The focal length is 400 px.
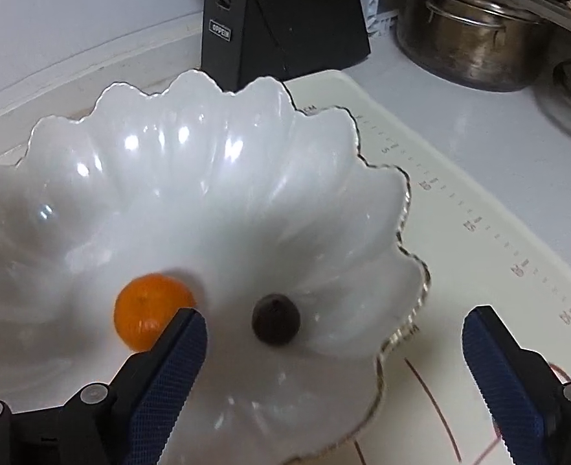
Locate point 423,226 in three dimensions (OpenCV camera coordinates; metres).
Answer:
(0.097, -0.004, 0.271)

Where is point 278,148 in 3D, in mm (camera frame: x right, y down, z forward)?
(-5, -56, 264)

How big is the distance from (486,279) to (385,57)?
1.000ft

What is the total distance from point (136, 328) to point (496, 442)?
199mm

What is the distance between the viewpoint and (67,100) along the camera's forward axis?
0.354 m

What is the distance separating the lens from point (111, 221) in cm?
27.1

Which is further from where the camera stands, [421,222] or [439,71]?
[439,71]

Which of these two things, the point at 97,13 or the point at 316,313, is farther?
the point at 97,13

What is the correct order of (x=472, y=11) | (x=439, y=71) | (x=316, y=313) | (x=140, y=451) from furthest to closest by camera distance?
1. (x=439, y=71)
2. (x=472, y=11)
3. (x=316, y=313)
4. (x=140, y=451)

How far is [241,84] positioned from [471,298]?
0.865 ft

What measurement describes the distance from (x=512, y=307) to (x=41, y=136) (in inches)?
13.70

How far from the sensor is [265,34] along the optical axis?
317 millimetres

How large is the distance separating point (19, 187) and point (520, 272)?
14.07 inches

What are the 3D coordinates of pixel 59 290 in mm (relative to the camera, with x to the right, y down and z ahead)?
(-153, 41, 237)

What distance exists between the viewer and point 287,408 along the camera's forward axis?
0.179 m

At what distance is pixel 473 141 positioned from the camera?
33.1 cm

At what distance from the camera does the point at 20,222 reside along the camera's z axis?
0.783 feet

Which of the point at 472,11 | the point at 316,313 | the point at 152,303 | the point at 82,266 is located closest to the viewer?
the point at 152,303

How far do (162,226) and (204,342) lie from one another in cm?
16.7

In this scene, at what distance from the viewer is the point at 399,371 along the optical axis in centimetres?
20.8

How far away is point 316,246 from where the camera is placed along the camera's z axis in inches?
9.57

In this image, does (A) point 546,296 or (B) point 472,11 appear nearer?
(A) point 546,296

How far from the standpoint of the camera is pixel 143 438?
7.4cm
